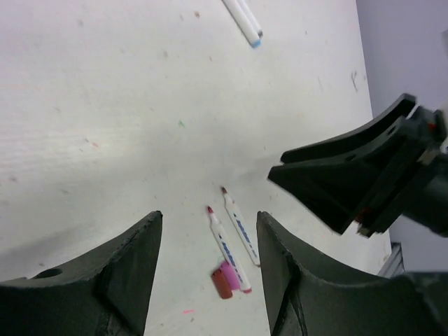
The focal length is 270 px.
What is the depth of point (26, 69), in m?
0.18
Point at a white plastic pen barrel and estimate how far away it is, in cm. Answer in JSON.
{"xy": [239, 17], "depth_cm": 33.2}
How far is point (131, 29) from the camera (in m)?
0.24
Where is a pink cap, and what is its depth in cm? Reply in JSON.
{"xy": [227, 269], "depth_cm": 28.4}
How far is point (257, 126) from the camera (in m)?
0.35
